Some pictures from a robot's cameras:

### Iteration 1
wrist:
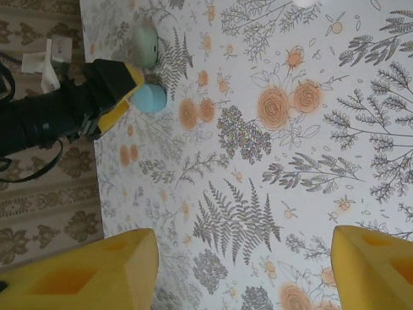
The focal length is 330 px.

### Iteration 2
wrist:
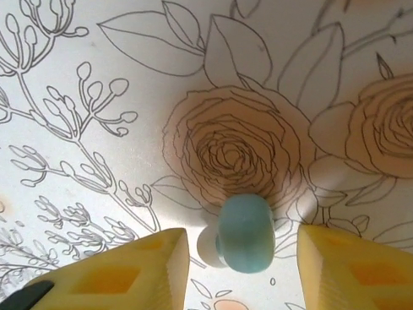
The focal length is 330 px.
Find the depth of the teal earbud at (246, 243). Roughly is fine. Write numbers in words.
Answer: Eight centimetres
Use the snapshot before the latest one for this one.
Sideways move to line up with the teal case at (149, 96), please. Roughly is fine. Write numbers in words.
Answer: Left by thirteen centimetres

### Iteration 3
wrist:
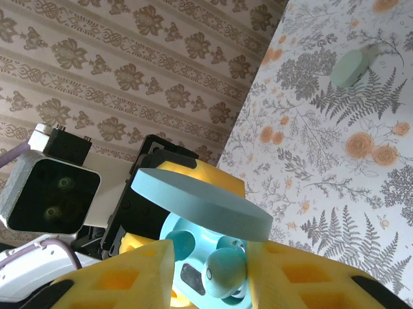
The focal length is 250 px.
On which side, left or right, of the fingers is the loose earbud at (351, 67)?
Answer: Right
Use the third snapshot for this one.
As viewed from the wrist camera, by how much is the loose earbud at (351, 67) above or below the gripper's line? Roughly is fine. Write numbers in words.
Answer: Up by three centimetres

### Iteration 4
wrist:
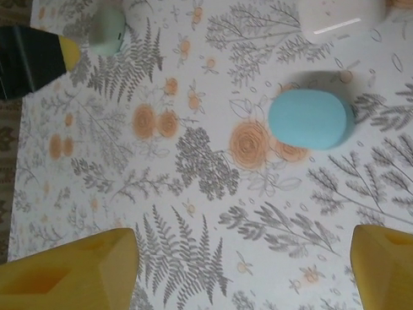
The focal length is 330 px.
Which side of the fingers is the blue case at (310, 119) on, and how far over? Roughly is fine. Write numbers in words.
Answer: Right by five centimetres

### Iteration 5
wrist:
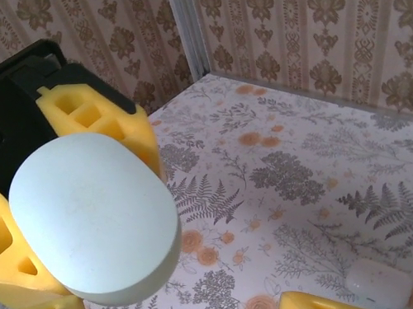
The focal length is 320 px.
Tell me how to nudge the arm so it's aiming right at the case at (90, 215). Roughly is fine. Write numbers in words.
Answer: Left by three centimetres, then up by three centimetres

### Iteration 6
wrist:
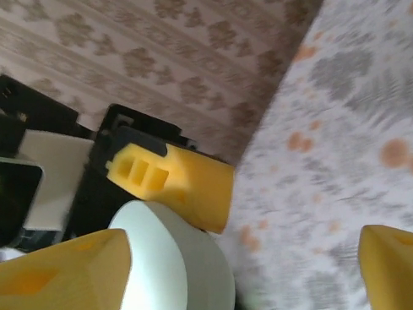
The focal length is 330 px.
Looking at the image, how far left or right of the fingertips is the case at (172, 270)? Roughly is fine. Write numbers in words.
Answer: Left by two centimetres
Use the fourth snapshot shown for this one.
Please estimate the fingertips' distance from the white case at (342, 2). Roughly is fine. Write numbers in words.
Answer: Eighteen centimetres
